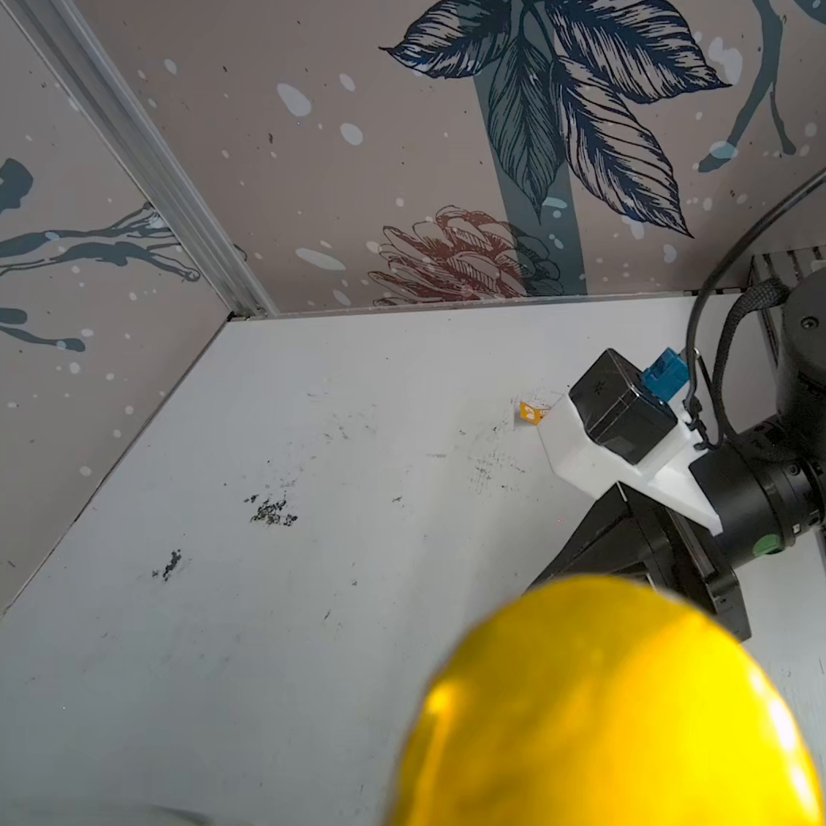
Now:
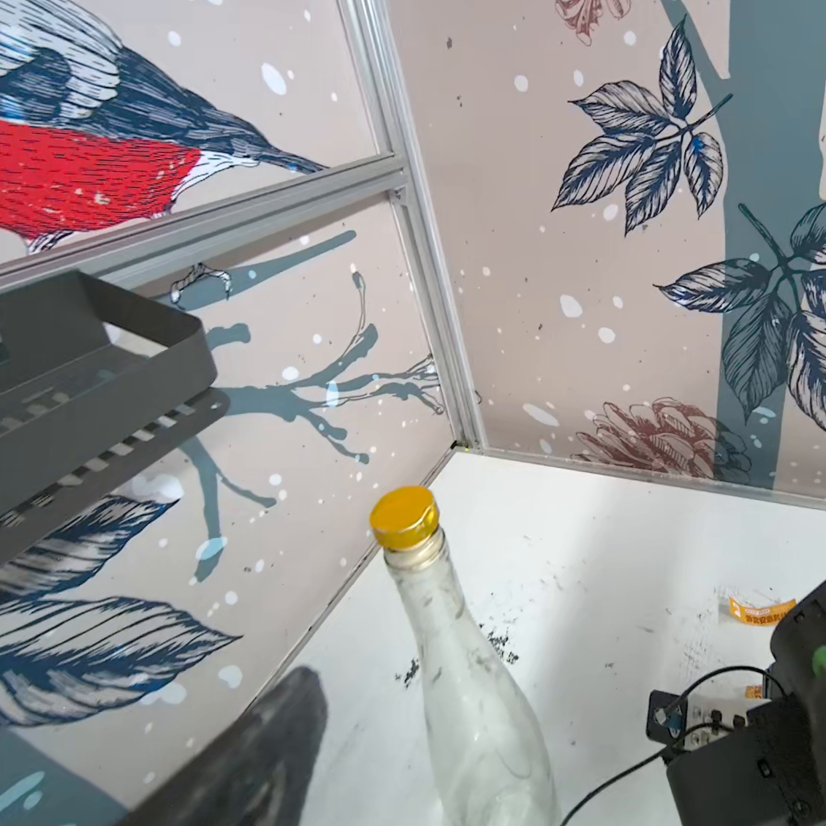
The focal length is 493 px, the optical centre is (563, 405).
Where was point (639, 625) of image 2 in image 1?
[431, 453]
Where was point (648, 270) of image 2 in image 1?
[366, 26]
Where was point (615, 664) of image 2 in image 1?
[403, 497]
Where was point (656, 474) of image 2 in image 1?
[467, 303]
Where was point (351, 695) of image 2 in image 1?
[97, 607]
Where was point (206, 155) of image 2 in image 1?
out of view
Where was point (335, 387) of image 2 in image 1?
out of view
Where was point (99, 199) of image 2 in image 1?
out of view
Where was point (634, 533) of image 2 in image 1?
[431, 364]
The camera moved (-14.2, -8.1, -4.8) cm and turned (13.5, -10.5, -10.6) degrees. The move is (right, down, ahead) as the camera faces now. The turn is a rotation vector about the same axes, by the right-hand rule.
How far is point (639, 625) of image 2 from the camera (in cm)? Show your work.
Match in image 1: (431, 453)
Lens distortion: small, but non-square pixels can throw off triangulation
Estimated depth ≈ 53.9 cm
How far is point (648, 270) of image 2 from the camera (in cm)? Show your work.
Match in image 1: (366, 26)
Lens distortion: small, but non-square pixels can throw off triangulation
Estimated depth ≈ 60.4 cm
